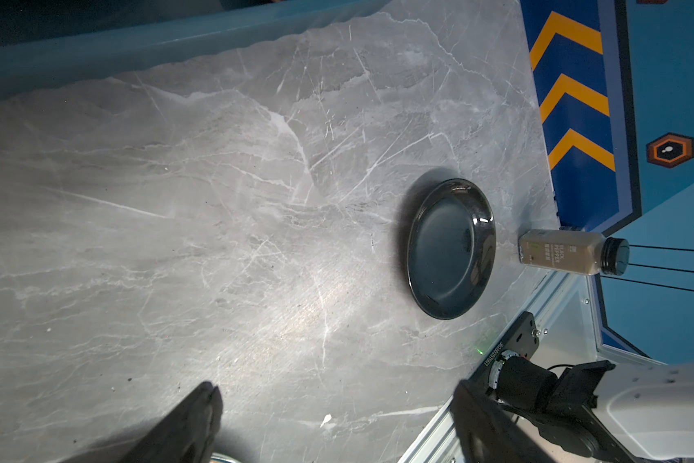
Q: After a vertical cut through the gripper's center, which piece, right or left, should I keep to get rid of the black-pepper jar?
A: Left
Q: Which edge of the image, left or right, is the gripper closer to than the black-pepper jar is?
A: Left
